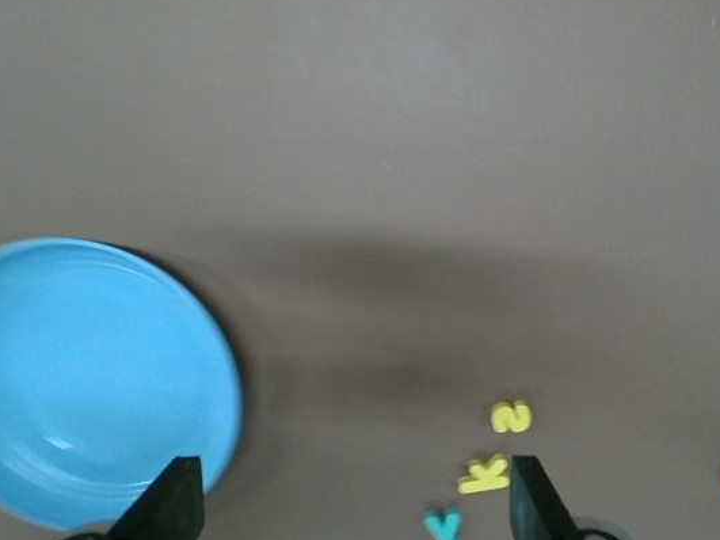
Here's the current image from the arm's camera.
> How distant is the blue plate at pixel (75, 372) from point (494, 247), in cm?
roughly 28.6 cm
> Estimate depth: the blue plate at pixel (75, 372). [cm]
roughly 35.6 cm
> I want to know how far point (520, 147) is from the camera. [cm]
roughly 31.1 cm
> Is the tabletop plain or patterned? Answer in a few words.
Plain, with soft shadows
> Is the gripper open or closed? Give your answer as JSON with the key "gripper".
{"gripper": "open"}
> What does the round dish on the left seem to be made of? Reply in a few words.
Smooth, shiny plastic
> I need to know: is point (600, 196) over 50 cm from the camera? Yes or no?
no
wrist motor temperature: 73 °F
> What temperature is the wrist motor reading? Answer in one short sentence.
The wrist motor reads 73 °F.
